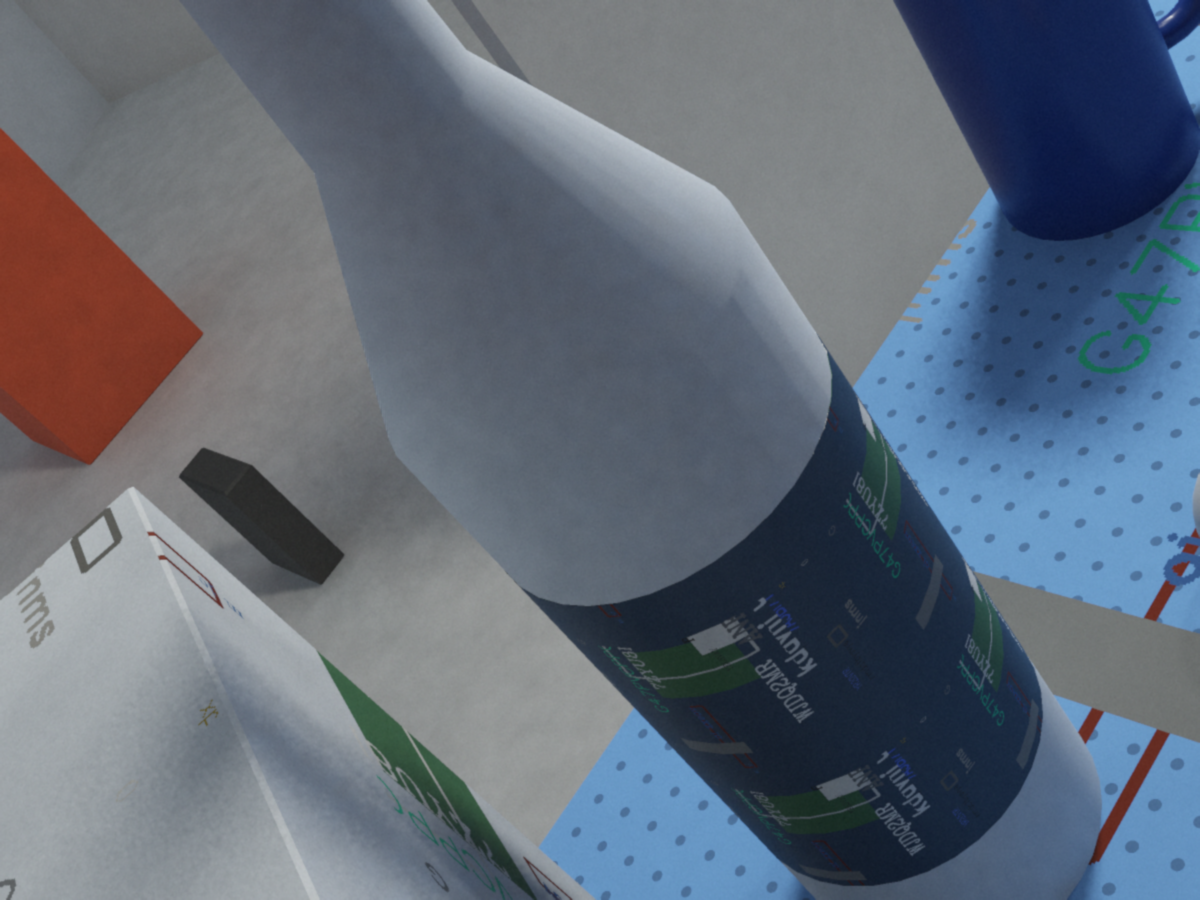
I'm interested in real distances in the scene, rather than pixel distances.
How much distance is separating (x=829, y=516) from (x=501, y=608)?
177.5 centimetres

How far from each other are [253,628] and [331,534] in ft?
6.92

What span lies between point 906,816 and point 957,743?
0.76 inches

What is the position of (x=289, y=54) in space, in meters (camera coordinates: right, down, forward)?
(-0.046, -0.059, 0.243)

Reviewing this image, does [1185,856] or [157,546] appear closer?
[157,546]

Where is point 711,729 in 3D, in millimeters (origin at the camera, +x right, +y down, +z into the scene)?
(22, 55, 323)

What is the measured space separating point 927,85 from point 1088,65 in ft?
4.88

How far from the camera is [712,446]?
0.907 ft

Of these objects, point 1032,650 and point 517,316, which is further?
point 1032,650

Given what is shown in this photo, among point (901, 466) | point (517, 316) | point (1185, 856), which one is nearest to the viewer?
point (517, 316)

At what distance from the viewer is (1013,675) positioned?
353 millimetres

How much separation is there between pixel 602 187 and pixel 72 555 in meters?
0.11

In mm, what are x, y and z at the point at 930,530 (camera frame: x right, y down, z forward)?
(67, 16, 330)

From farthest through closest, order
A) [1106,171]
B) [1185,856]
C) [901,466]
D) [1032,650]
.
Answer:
1. [1106,171]
2. [1032,650]
3. [1185,856]
4. [901,466]

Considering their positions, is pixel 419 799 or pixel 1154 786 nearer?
pixel 419 799

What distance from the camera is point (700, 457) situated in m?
0.28

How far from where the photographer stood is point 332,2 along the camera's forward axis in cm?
24.0

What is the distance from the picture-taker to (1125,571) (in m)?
0.43

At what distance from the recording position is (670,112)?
1.66m

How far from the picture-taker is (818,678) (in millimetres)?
312

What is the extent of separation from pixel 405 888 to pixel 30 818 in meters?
0.06

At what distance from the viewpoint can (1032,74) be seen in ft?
1.56

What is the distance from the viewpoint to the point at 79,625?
266 millimetres
